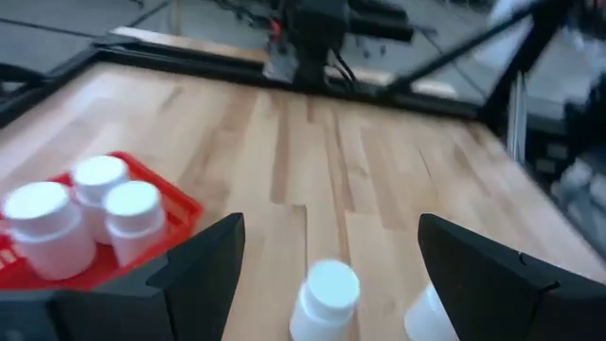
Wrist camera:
Prompt: Measuring horizontal pixel position from the image's left edge, is the white cap at (99, 173) farther from that edge than the bottle at (329, 292)?
Response: No

Prompt: Taking error as where the robot ended minus where it should be, in image x increasing rightward: if it should be at the white cap at (99, 173) but ended at the bottle at (329, 292), is the error negative or positive?
Response: Positive

Prompt: Would shoving the red basket at (20, 278) rightward bring it closer to the middle of the picture?
Response: Yes

Prompt: If you slide a card upward over the picture from the bottom, which of the bottle at (329, 292) or the white cap at (99, 173) disappears sooner?
Response: The bottle

